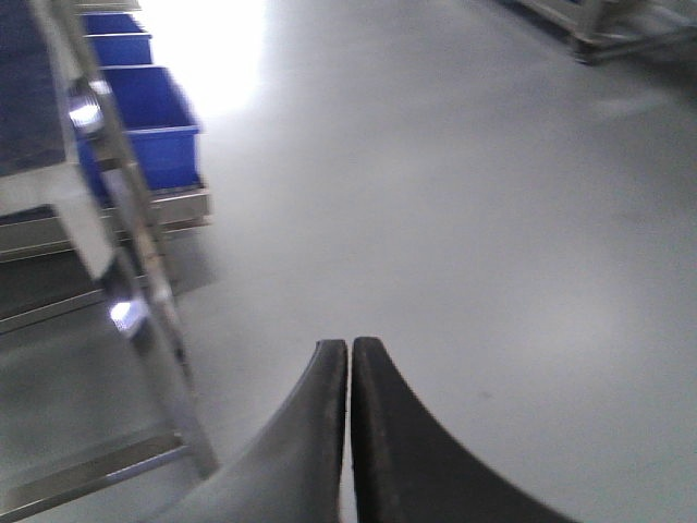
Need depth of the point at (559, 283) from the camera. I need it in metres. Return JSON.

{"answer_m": 1.45}

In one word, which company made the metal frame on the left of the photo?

Unknown

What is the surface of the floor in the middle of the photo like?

It is smooth, plain and slightly shiny, with light reflecting off it.

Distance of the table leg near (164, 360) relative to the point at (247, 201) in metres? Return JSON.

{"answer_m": 0.96}

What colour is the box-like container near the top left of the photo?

Blue

